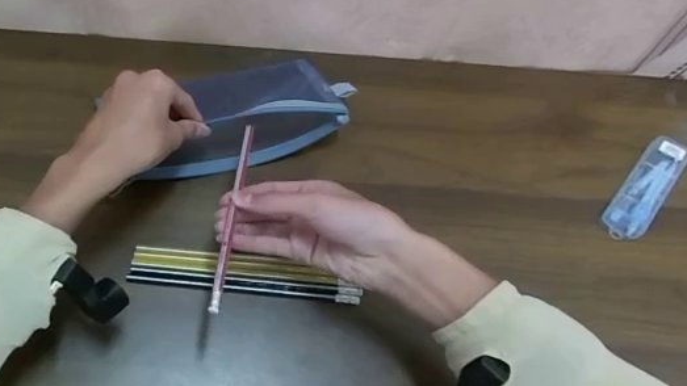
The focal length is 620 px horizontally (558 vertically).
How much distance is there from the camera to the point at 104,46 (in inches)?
24.20

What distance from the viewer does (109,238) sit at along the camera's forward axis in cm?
49.7

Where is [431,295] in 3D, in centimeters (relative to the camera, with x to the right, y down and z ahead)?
(5.3, 7.3, 43.0)

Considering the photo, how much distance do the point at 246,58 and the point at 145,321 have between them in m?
0.320

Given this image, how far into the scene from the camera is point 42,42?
1.970ft

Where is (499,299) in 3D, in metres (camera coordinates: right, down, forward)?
(0.090, 0.072, 0.417)

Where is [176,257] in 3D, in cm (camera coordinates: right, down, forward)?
(-13.7, 6.0, 50.3)

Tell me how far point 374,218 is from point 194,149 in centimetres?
21.1

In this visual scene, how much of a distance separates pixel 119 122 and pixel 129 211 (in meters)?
0.128

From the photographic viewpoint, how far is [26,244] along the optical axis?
356mm

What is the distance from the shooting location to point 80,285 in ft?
1.253

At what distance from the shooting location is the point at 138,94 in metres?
0.432

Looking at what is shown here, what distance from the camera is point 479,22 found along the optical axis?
25.15 inches

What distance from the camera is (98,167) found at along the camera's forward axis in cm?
39.5

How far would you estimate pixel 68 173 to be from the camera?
0.388 meters
